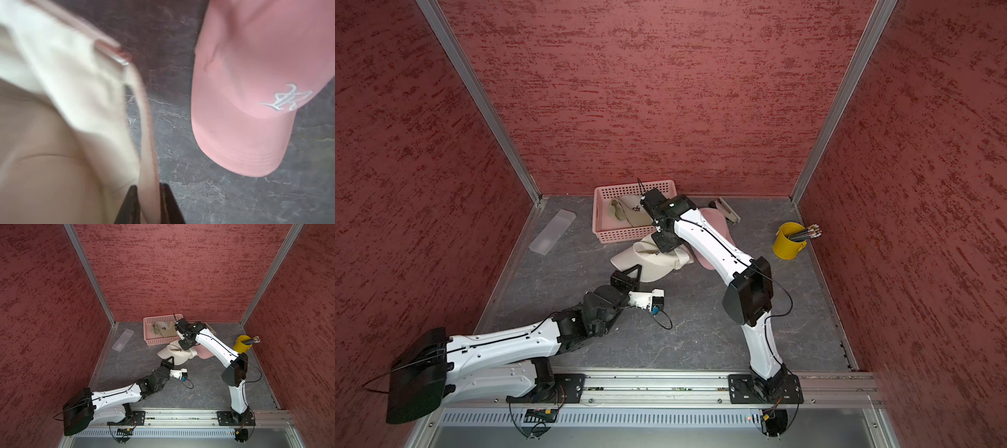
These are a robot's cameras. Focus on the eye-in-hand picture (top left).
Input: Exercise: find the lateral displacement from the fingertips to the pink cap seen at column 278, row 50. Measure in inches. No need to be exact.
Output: right 5 inches
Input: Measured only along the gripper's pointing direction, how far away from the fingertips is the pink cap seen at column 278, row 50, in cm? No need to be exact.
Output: 10 centimeters
